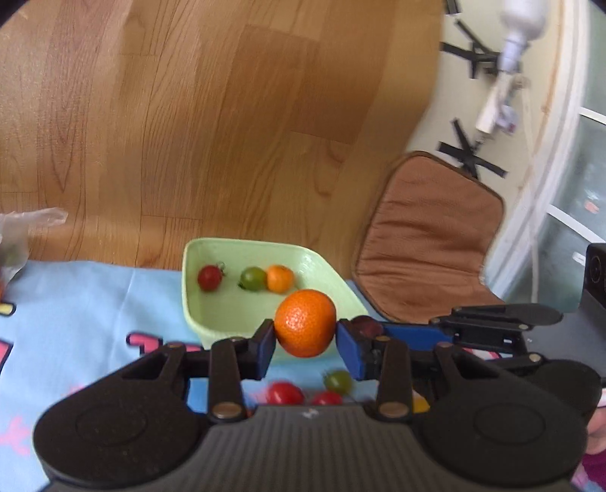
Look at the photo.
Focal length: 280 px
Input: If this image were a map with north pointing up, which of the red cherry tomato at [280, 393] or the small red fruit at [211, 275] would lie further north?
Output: the small red fruit
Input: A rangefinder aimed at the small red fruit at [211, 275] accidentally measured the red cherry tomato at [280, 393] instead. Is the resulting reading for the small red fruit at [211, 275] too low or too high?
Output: too low
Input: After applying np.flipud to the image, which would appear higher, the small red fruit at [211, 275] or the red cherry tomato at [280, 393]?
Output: the red cherry tomato
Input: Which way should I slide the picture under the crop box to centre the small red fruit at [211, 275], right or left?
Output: right
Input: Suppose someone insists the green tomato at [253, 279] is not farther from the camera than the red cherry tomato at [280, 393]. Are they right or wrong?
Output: wrong
